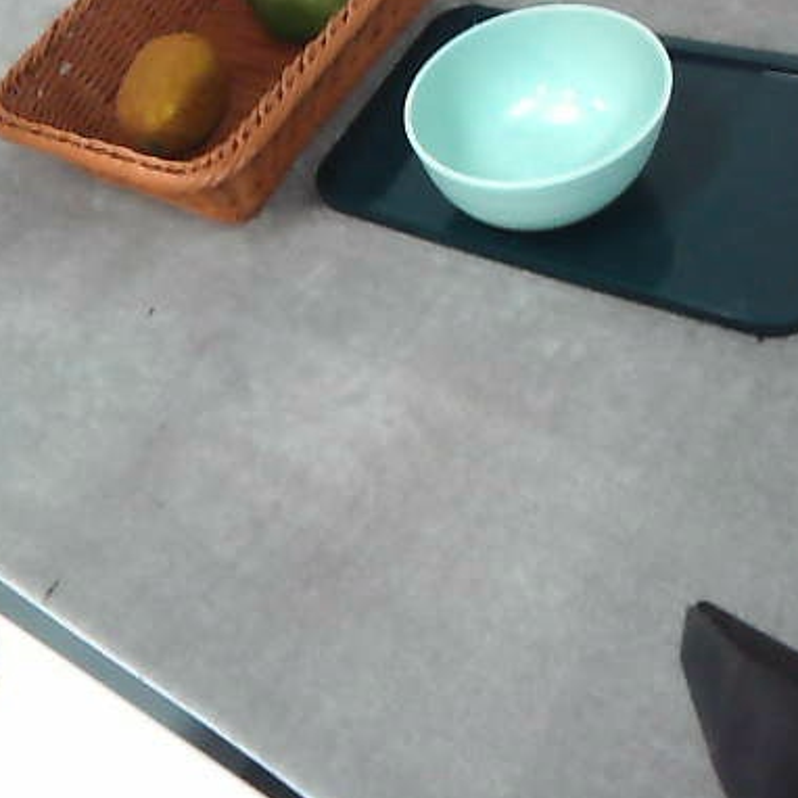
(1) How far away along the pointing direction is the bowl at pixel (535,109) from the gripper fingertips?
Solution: Around 40.0 cm.
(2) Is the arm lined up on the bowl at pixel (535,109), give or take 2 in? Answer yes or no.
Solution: No.
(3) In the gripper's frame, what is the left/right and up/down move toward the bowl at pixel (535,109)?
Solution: Right 10.2 cm / up 4.0 cm.
